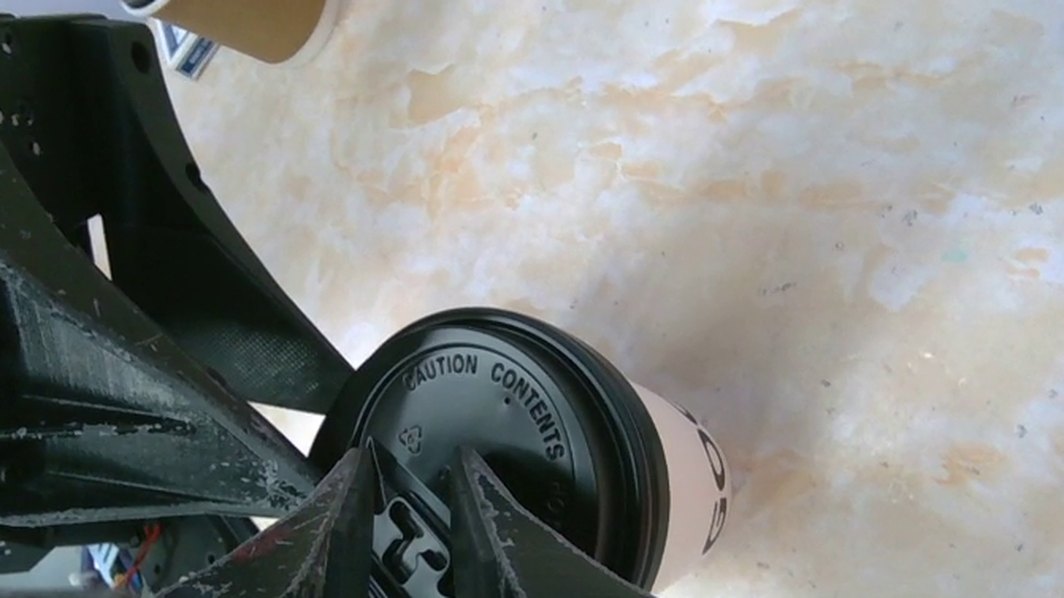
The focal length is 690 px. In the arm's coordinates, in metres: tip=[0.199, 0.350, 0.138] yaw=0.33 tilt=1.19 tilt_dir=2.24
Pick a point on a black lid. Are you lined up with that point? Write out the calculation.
Black lid: pixel (479, 379)
Going straight down, the gripper lands at: (436, 464)
Offset right in the image ≈ 0.012 m
Offset up in the image ≈ 0.018 m
Image right, in the arm's axes = (cos(yaw), sin(yaw)) = (cos(0.33), sin(0.33)) = (0.946, 0.324)
Image up, in the arm's axes = (-sin(yaw), cos(yaw)) = (-0.324, 0.946)
Move = offset right × image right + offset up × image up = 0.012 × (0.946, 0.324) + 0.018 × (-0.324, 0.946) = (0.006, 0.021) m
Target = tip + move = (0.199, 0.350) + (0.006, 0.021) = (0.205, 0.371) m
Length of the move = √(0.006² + 0.021²) = 0.022 m
Lined up (within 0.02 m)? 0.022 ≥ 0.02, so no
